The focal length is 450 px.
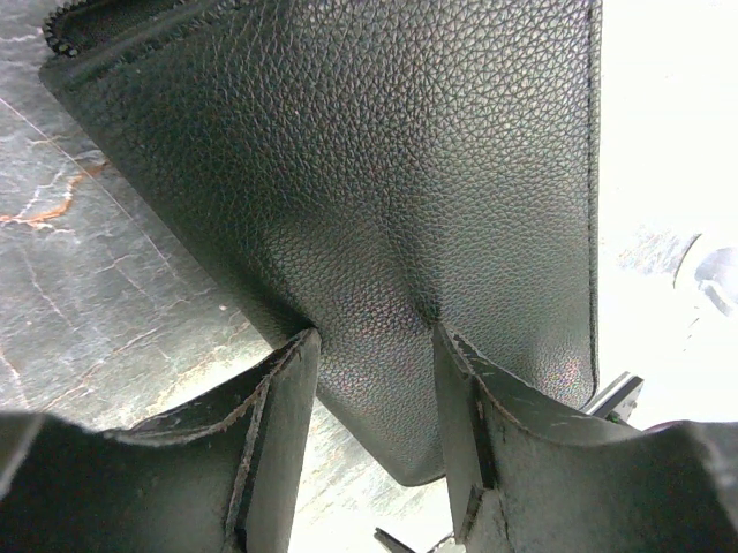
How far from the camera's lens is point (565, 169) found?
152mm

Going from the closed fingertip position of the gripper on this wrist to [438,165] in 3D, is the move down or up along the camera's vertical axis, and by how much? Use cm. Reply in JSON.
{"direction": "up", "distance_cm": 5.1}

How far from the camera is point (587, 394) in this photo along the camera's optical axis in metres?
0.254

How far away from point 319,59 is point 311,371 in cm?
9.0

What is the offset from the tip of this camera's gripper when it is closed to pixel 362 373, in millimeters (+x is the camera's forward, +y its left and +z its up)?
(14, 3, -16)

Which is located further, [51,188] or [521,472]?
[51,188]

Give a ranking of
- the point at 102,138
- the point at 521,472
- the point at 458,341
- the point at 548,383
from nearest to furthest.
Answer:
1. the point at 521,472
2. the point at 102,138
3. the point at 458,341
4. the point at 548,383

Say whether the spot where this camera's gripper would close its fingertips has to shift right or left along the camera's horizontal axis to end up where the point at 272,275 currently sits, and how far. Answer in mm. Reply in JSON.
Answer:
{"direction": "left", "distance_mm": 27}

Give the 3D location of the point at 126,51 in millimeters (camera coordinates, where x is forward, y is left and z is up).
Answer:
(88, 49, 45)

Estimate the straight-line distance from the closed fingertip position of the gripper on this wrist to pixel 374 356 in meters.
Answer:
0.014

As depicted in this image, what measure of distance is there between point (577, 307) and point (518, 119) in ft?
0.328

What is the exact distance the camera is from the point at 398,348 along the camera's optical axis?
162 millimetres

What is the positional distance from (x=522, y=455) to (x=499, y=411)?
0.068 ft

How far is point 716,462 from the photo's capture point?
32mm

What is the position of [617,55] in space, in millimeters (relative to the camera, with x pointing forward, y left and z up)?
(228, -123, 114)

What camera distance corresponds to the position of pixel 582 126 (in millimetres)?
147

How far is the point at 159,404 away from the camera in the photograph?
0.136m

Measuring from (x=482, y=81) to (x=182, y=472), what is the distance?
0.385ft

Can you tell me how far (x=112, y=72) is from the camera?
0.088m

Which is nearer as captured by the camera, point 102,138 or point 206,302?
point 102,138

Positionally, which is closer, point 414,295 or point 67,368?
point 67,368

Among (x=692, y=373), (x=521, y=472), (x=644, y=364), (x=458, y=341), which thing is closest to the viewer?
(x=521, y=472)

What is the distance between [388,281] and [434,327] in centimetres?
2.1

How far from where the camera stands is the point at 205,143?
0.102m

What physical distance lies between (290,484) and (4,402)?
7.2 centimetres

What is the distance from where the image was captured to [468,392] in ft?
0.300

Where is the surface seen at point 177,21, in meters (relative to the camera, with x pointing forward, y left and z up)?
(0.089, 0.040, 0.051)
